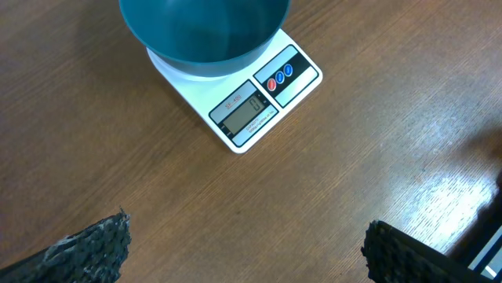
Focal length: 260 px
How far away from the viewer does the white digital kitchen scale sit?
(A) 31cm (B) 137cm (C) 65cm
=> (A) 31cm
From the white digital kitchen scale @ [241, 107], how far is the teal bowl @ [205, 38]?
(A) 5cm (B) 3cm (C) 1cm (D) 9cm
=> (D) 9cm
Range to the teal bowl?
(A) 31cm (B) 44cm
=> (A) 31cm
